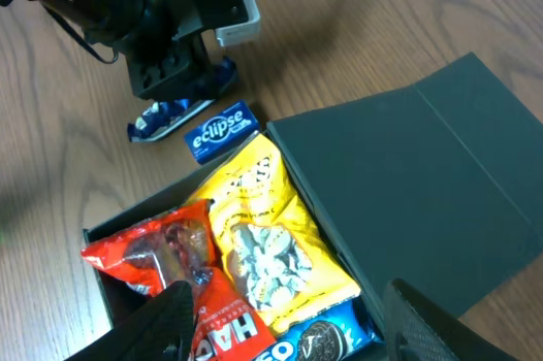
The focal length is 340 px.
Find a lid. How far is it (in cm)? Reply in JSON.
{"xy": [446, 189], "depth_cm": 29.9}
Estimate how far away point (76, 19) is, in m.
0.236
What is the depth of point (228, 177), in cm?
30.1
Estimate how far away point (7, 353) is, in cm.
34.1
